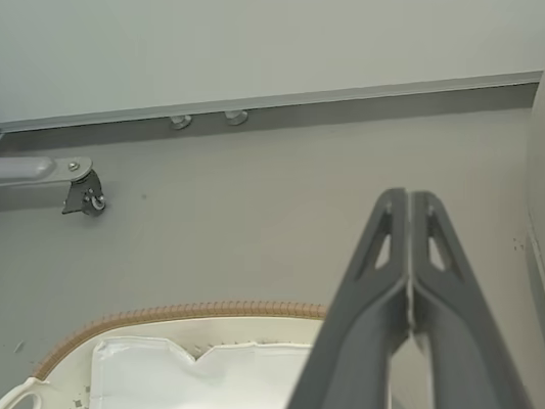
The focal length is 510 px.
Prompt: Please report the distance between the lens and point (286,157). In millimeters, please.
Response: 788 mm

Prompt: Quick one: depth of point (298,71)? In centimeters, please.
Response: 73.1 cm

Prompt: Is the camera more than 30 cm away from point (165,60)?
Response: Yep

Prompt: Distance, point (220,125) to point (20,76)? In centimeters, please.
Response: 29.5 cm

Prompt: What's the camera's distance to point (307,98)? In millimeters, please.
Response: 765 mm

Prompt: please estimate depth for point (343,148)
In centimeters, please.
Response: 76.5 cm

